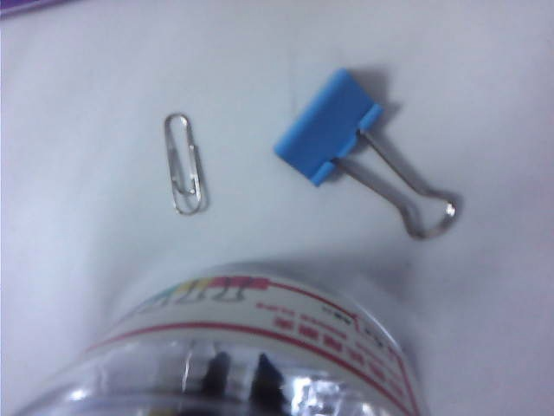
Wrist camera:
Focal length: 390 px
what is distance of the blue binder clip @ (333,126) to the camera
Answer:
9.7 cm.
Tell me the distance from the viewpoint to the point at (106,110).
Answer:
11.0 cm.
How far off is the point at (379,41) from whoever took this picture?
Answer:
9.9 cm.
Along the viewing direction, how far away is the point at (385,22)?
Answer:
9.8 cm.
How far is it from the paper clip @ (183,164) over to the point at (106,110)?
Answer:
2.6 cm.
Is the paper clip @ (183,164) more distant from the camera than 5 cm?
Answer:
Yes.
